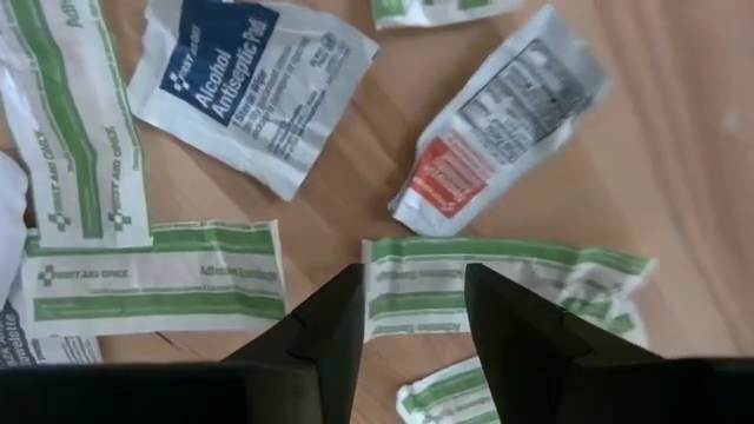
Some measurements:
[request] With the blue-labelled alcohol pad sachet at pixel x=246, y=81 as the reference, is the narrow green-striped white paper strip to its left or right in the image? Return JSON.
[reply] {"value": "right"}
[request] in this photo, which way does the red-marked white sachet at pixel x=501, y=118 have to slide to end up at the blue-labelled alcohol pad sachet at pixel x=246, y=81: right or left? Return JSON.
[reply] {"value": "left"}
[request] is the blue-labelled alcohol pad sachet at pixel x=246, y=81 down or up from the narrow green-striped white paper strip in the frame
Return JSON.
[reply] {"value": "up"}
